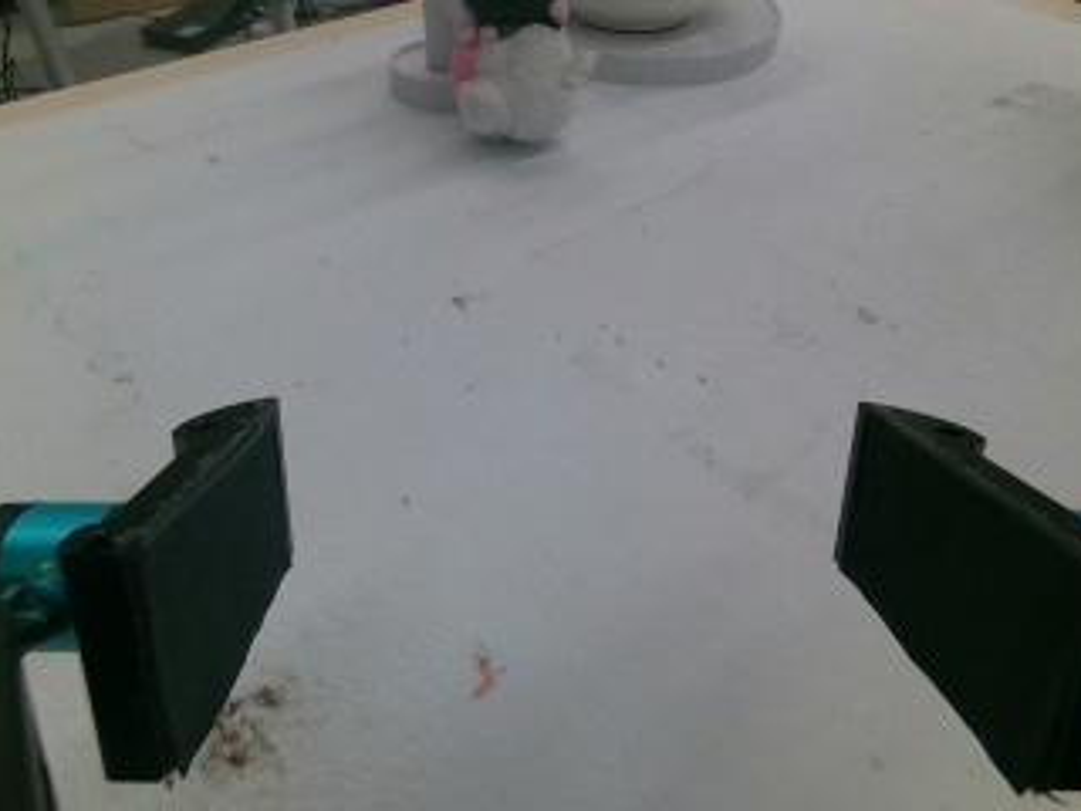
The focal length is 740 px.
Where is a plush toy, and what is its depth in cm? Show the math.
Pixel: (521, 72)
Edge pixels: (454, 70), (589, 70)
Size in pixels = 589 − 454 = 135 px
Actual size ≈ 5.9 cm
Depth = focal length × actual size ÷ size in pixels = 740 × 5.9 ÷ 135 = 32.3 cm
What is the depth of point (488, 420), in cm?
22.5
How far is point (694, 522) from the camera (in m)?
0.20
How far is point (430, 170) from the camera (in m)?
0.33
